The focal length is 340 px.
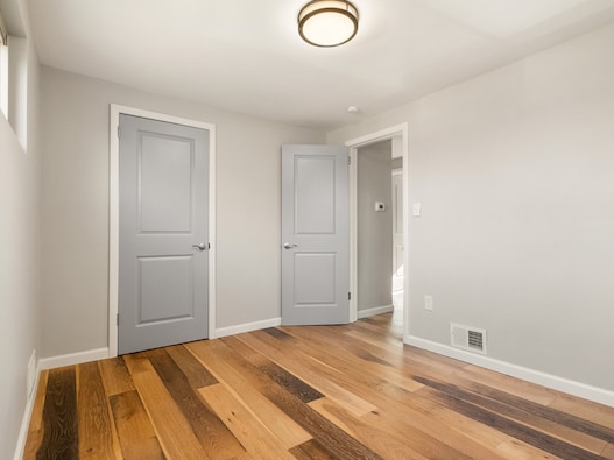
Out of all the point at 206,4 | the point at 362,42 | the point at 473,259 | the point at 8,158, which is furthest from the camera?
the point at 473,259

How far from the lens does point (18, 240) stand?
162 centimetres

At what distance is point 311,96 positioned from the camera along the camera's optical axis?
9.96 ft

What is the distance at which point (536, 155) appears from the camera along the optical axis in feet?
7.51

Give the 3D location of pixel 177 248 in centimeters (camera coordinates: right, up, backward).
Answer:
(-117, -17, -307)

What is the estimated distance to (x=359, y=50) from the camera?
7.46 feet

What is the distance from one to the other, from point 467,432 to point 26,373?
7.62 feet

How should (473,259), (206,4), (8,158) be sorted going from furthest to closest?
1. (473,259)
2. (206,4)
3. (8,158)

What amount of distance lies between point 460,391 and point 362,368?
675mm

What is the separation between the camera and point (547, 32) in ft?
6.72

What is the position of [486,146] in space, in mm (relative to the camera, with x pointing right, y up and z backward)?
(1382, 645, -2576)

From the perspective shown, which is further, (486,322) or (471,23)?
(486,322)

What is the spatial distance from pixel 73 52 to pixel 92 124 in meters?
0.54

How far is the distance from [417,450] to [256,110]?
3057 millimetres

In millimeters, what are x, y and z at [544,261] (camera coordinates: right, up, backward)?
(1597, -211, -2240)

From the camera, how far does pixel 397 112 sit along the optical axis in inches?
129

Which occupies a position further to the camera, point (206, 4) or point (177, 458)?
point (206, 4)

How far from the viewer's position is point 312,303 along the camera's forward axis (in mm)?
3748

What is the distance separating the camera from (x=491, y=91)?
254cm

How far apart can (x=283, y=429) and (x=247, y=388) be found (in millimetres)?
530

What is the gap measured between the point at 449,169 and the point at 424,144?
0.35 meters

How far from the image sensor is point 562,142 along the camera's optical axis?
85.4 inches

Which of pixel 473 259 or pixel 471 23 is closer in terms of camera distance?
pixel 471 23
